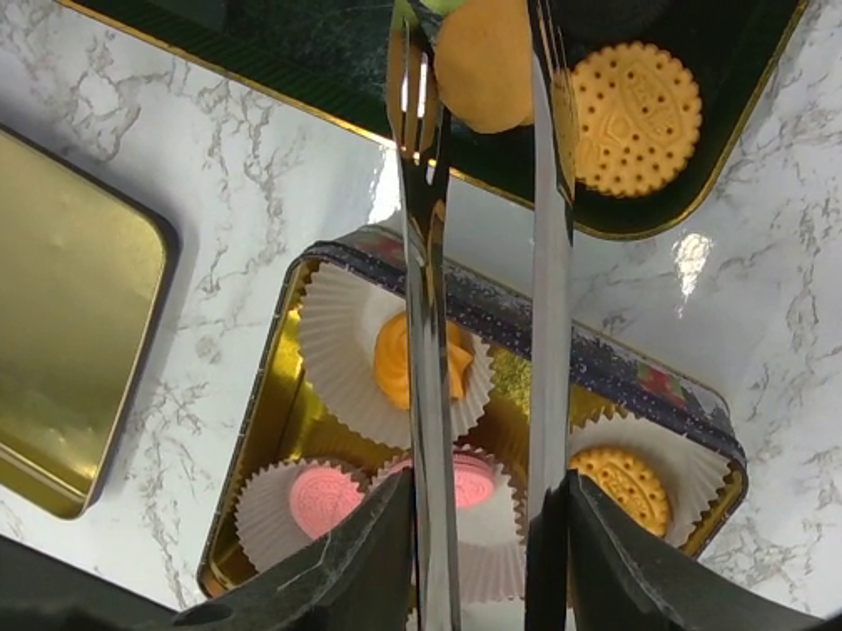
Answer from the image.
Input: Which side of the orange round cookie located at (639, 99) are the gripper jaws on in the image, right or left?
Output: left
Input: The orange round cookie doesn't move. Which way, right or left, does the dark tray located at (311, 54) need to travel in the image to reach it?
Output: right
